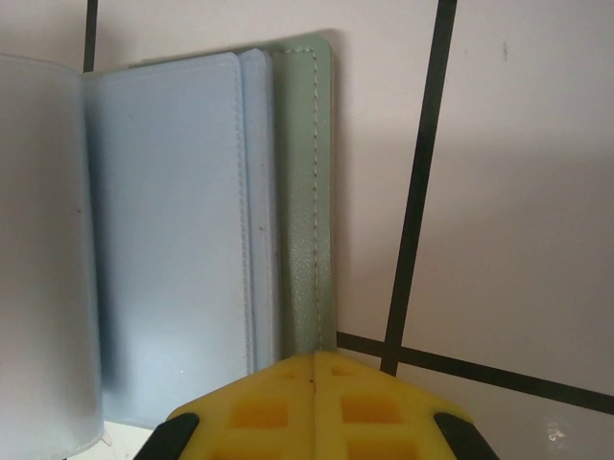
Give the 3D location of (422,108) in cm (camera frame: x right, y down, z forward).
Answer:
(2.6, -2.8, 8.5)

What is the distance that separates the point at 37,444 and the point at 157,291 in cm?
4.4

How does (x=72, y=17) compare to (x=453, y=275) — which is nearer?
(x=453, y=275)

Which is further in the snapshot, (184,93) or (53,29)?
(53,29)

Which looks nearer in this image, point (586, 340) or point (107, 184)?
point (586, 340)

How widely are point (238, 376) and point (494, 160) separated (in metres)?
0.08

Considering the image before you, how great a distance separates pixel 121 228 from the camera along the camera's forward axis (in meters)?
0.10

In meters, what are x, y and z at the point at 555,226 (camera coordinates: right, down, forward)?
(0.052, -0.002, 0.078)

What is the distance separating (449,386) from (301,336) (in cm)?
3.6

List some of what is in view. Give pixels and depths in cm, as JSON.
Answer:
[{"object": "bluish inner pockets", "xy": [174, 212], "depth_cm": 9.8}]

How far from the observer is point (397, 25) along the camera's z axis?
0.279 feet

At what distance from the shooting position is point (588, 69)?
0.07 metres

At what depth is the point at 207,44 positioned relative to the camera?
0.10 meters

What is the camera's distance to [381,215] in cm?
8.9

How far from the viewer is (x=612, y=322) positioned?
7.6 centimetres

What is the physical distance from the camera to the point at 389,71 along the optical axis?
0.283 ft

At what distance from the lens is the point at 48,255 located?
0.295 ft
